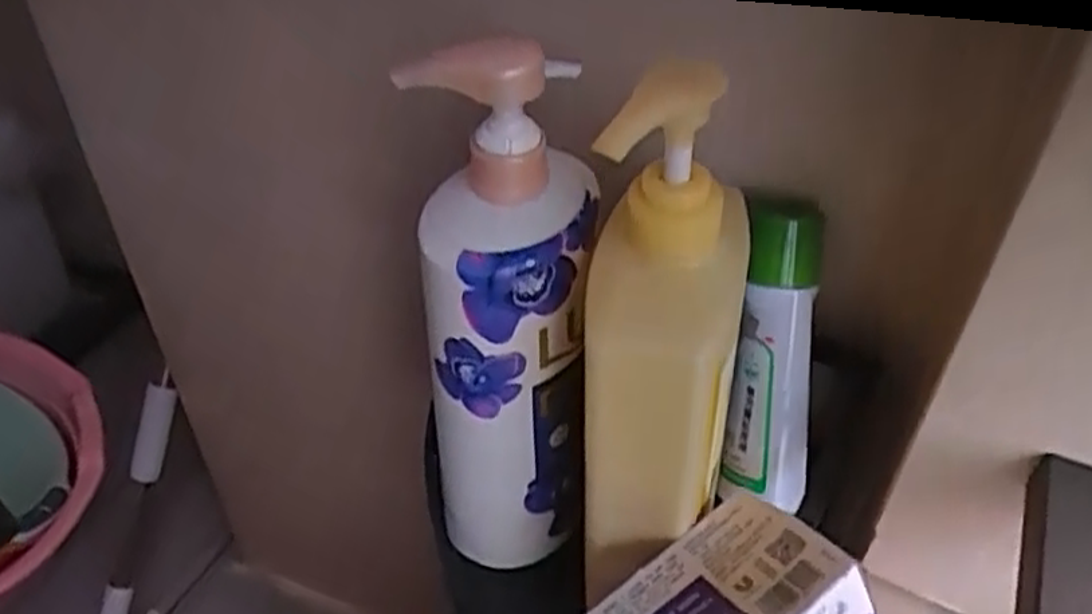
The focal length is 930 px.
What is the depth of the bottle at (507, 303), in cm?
42.9
